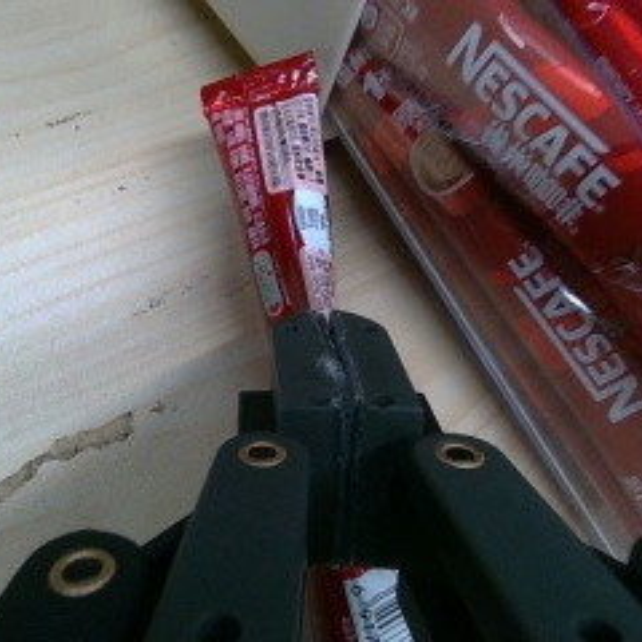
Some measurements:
Tell me the actual length of the single red coffee stick. Give it in cm. Leave out the unit. -> 4.4
Determine the physical width of the single red coffee stick. Give it in cm. Leave out the unit. -> 1.7
From the camera, how far is the single red coffee stick in cm? Leave out the unit. -> 10.2
